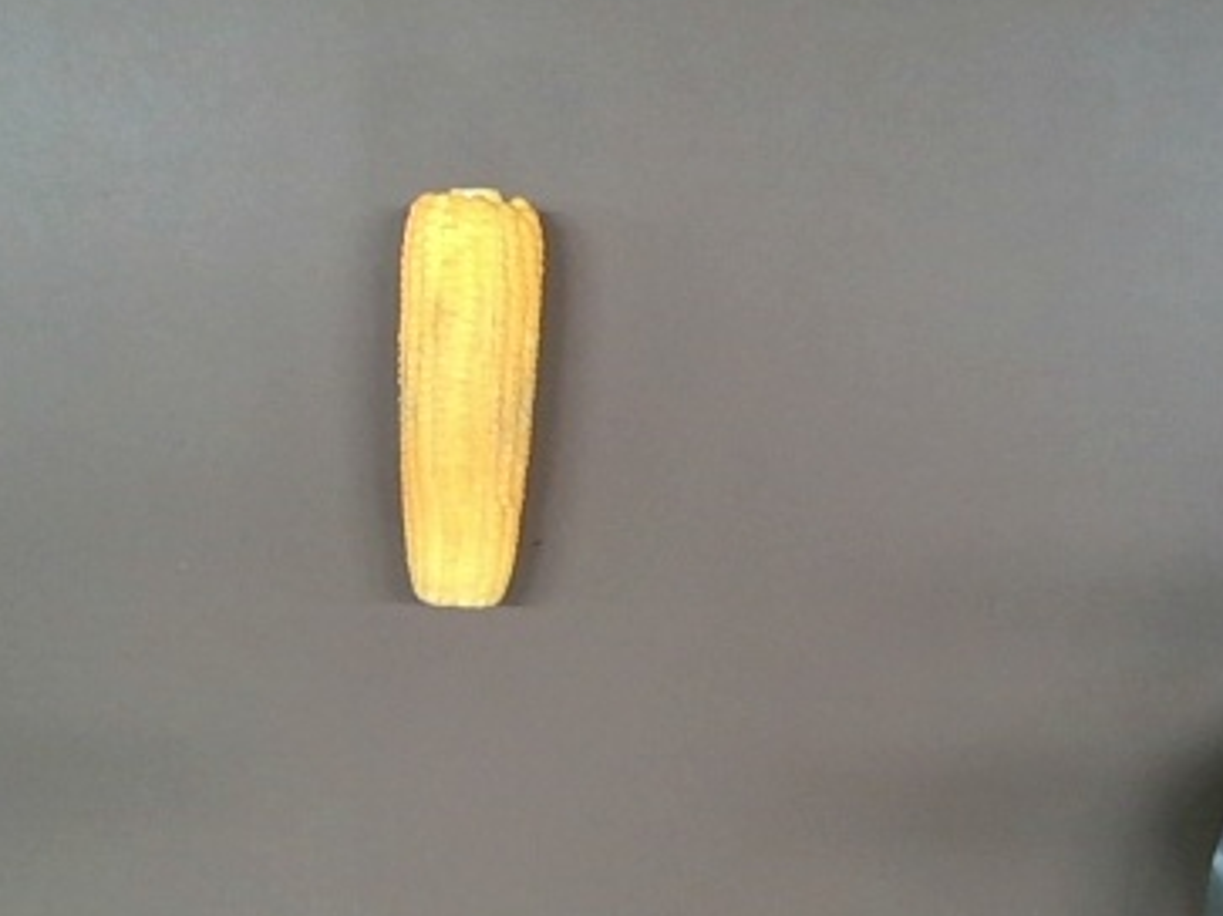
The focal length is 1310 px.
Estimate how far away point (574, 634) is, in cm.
53.8
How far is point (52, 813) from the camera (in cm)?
55.7
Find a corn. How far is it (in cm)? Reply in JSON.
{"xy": [473, 240], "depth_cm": 46.0}
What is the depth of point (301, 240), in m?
0.50
